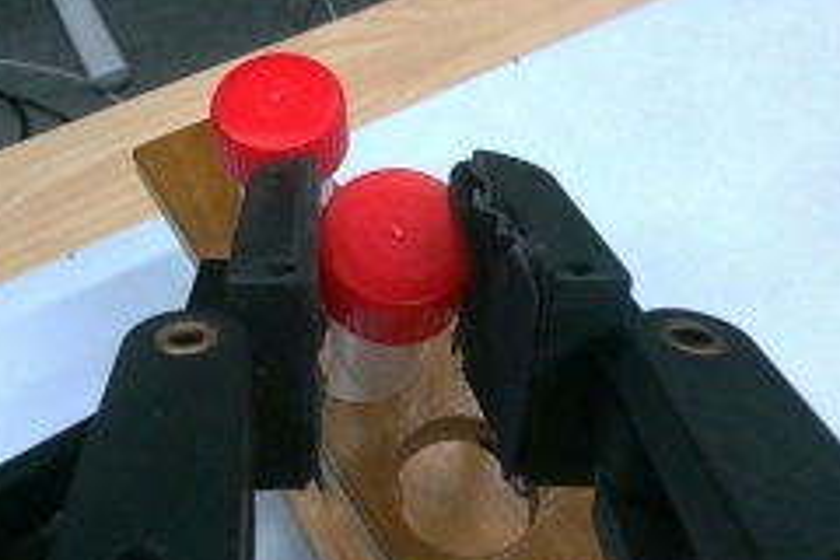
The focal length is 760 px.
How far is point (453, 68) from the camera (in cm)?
36.4
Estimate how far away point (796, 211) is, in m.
0.26
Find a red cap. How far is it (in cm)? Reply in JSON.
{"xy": [397, 271], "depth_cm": 9.0}
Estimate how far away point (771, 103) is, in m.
0.30
